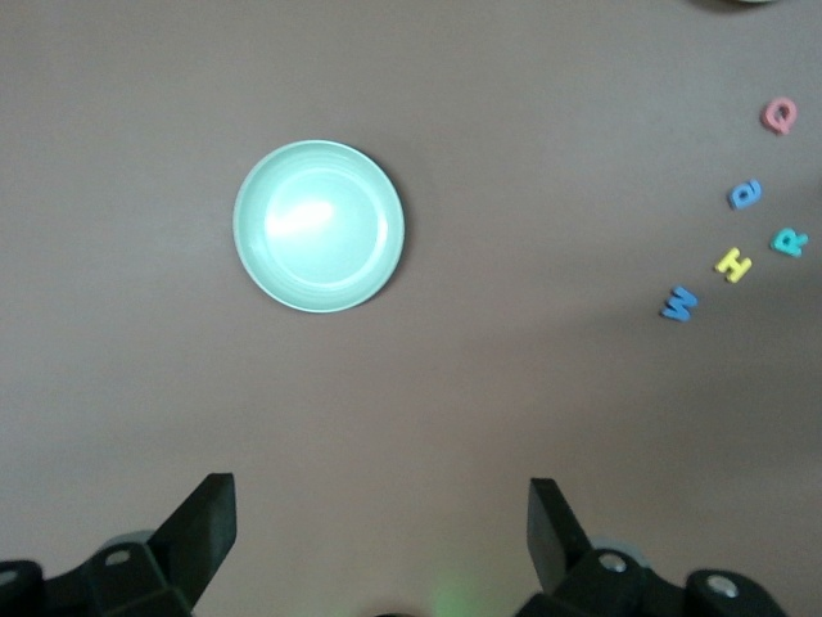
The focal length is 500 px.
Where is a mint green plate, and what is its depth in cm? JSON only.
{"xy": [317, 211], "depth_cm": 59.7}
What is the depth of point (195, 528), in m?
0.123
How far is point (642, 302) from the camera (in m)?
0.613
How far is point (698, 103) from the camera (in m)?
0.571
